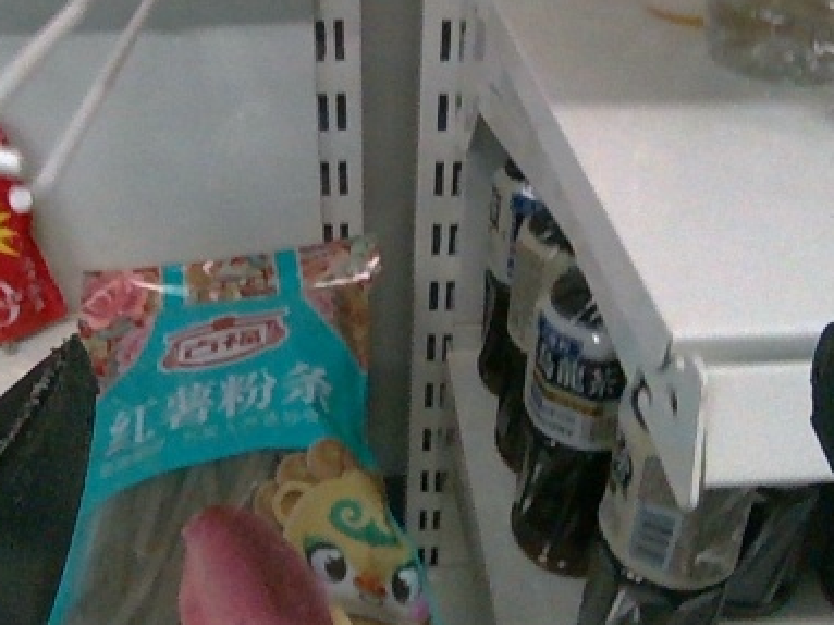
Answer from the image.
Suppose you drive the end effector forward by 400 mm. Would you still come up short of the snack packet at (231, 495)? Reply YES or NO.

NO

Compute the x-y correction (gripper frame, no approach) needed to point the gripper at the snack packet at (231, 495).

Move the gripper 0.072 m left and 0.258 m down.

